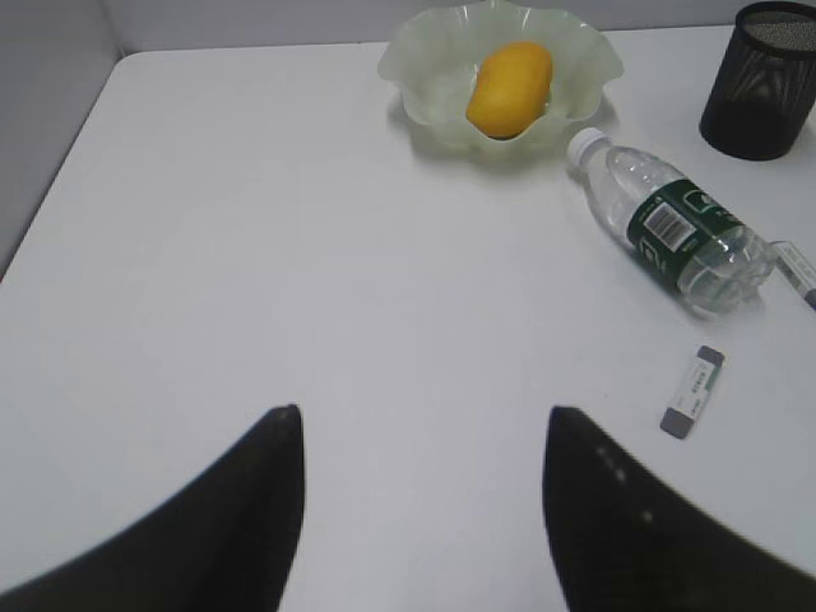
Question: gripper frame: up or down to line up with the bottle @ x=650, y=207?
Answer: down

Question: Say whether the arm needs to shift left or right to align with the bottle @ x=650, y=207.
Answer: right

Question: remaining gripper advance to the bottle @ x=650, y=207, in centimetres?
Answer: approximately 32.6 cm

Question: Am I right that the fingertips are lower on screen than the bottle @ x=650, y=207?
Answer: yes

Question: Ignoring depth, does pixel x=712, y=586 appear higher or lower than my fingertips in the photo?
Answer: lower

